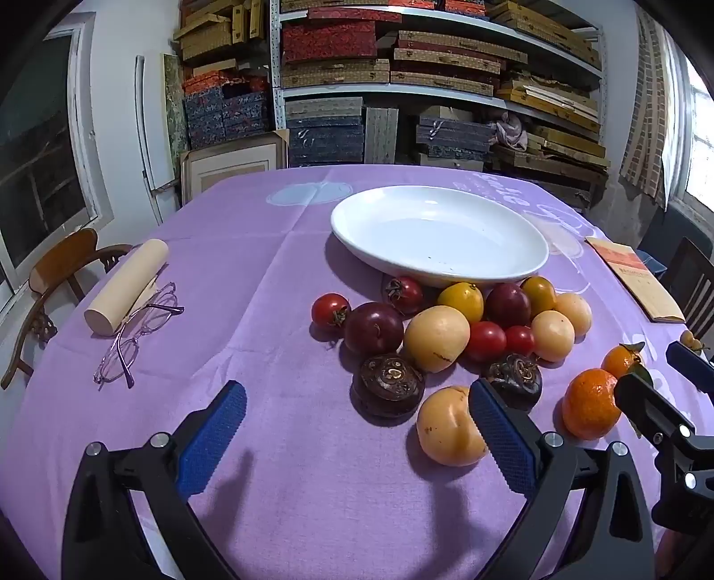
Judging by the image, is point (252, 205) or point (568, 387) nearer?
point (568, 387)

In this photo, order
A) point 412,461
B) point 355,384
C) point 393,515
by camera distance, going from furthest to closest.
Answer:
point 355,384
point 412,461
point 393,515

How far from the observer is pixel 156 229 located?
0.422 m

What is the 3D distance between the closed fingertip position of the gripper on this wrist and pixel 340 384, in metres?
0.051

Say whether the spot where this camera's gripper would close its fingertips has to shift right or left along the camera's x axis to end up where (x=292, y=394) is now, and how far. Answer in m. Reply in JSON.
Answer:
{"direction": "left", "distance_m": 0.043}

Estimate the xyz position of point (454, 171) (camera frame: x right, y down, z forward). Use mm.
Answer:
(263, -367, 662)

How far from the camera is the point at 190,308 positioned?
0.239 m

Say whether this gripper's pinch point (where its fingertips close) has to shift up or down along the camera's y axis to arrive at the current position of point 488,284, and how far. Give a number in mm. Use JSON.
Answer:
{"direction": "up", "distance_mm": 51}

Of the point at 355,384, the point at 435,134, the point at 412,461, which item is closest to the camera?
the point at 412,461

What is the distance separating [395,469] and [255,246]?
0.980ft

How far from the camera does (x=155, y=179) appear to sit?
1.049m

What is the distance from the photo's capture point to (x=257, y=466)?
5.14 inches

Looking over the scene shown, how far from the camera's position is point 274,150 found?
3.810 ft

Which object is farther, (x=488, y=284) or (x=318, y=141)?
(x=318, y=141)

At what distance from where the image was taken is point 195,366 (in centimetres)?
18.5

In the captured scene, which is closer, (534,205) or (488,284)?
(488,284)

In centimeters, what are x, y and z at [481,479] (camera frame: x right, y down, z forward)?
(7.0, 10.0, 12.1)

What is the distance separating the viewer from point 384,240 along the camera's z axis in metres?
0.312

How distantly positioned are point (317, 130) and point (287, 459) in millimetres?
1442

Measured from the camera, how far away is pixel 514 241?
12.08 inches

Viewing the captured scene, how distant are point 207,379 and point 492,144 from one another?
165.5cm

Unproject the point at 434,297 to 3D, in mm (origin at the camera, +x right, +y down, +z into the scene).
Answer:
(69, -6, 242)

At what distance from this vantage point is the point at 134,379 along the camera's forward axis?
0.554 ft

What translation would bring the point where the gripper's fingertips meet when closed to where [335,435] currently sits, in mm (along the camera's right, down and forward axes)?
(-14, 43, 18)

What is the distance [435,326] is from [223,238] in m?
0.328

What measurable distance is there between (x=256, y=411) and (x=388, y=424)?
0.277 ft

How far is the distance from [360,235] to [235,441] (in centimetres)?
25.2
